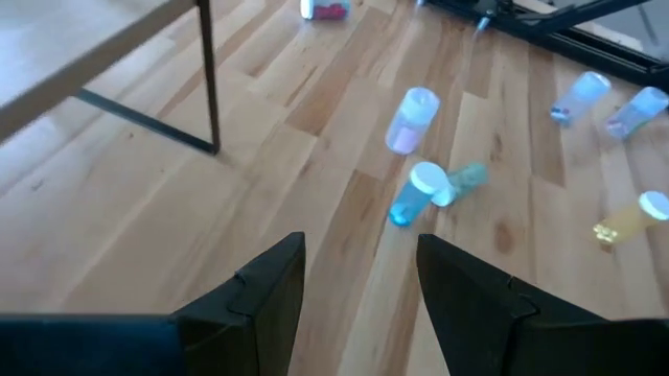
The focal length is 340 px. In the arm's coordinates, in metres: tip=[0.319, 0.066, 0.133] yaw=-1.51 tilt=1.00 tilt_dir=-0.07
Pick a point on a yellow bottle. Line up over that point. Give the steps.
Yellow bottle: pixel (646, 212)
Spot straight below the gripper: (306, 349)
Error right in the picture ~ 0.284 m
Error up in the picture ~ 0.110 m
Picture right, in the arm's axes = (cos(yaw), sin(yaw)) = (cos(-1.51), sin(-1.51)) = (0.061, -0.998)
Picture up, in the arm's axes = (-sin(yaw), cos(yaw)) = (0.998, 0.061)
Move = error right * picture right + error up * picture up = 0.284 * (0.061, -0.998) + 0.110 * (0.998, 0.061) = (0.127, -0.277) m
New position = tip + move = (0.319, 0.066) + (0.127, -0.277) = (0.446, -0.211) m
Distance to move = sqrt(0.127**2 + (-0.277)**2) = 0.305 m
Already lined up (within 0.02 m)? 0.305 >= 0.02, so no
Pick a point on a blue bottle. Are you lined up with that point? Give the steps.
Blue bottle: pixel (429, 181)
Spot straight below the gripper: (306, 349)
Error right in the picture ~ 0.077 m
Error up in the picture ~ 0.106 m
Picture right, in the arm's axes = (cos(yaw), sin(yaw)) = (cos(-1.51), sin(-1.51)) = (0.061, -0.998)
Picture up, in the arm's axes = (-sin(yaw), cos(yaw)) = (0.998, 0.061)
Move = error right * picture right + error up * picture up = 0.077 * (0.061, -0.998) + 0.106 * (0.998, 0.061) = (0.110, -0.070) m
New position = tip + move = (0.319, 0.066) + (0.110, -0.070) = (0.429, -0.004) m
Distance to move = sqrt(0.110**2 + (-0.070)**2) = 0.130 m
Lined up (within 0.02 m)? 0.130 >= 0.02, so no
